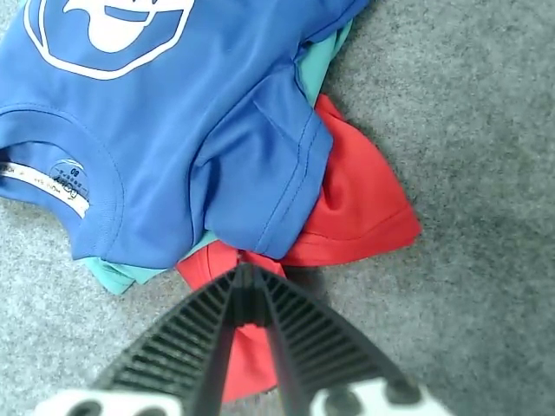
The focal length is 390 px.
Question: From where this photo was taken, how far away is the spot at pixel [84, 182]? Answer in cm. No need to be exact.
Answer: around 25 cm

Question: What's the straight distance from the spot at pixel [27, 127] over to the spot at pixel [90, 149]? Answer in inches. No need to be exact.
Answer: around 2 in

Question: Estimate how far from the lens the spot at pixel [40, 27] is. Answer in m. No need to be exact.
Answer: around 0.25 m

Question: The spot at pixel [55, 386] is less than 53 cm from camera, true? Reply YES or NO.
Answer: YES

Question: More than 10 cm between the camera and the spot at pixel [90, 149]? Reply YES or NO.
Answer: YES

